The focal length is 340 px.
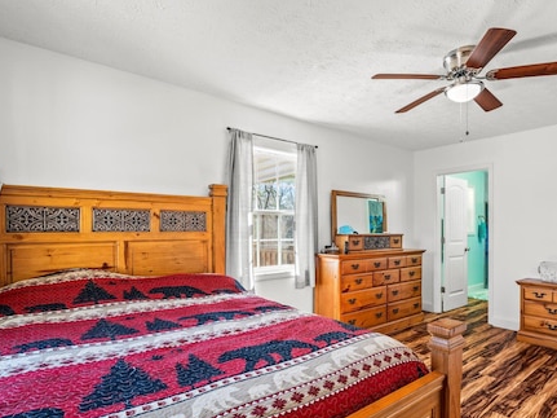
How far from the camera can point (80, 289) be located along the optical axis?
216 cm

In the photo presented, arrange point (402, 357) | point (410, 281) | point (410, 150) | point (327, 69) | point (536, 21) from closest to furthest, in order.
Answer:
1. point (402, 357)
2. point (536, 21)
3. point (327, 69)
4. point (410, 281)
5. point (410, 150)

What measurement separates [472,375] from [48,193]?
350 centimetres

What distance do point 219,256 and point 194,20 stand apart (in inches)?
70.8

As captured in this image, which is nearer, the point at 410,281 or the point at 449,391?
the point at 449,391

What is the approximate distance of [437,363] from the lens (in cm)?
134

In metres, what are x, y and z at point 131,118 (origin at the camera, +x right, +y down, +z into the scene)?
(-1.13, -0.69, 2.91)

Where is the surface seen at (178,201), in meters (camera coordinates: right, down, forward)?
(-0.80, -0.05, 2.98)

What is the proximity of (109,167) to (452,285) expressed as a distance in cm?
463

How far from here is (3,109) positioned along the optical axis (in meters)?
2.49

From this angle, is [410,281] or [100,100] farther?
[410,281]

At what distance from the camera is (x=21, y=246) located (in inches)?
94.2

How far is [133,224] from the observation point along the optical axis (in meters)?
2.78

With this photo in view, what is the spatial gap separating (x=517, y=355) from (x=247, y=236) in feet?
9.48

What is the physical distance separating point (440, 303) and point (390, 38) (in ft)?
12.8

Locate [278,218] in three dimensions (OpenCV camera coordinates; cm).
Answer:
(2, 11, 371)

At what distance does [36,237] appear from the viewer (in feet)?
8.00

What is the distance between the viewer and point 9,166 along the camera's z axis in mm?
2484

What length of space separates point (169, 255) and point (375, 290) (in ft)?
7.37

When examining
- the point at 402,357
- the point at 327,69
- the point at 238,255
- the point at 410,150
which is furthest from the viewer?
the point at 410,150

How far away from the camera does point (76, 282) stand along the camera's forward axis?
86.8 inches

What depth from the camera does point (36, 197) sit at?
2476 mm

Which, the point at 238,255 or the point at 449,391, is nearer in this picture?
the point at 449,391
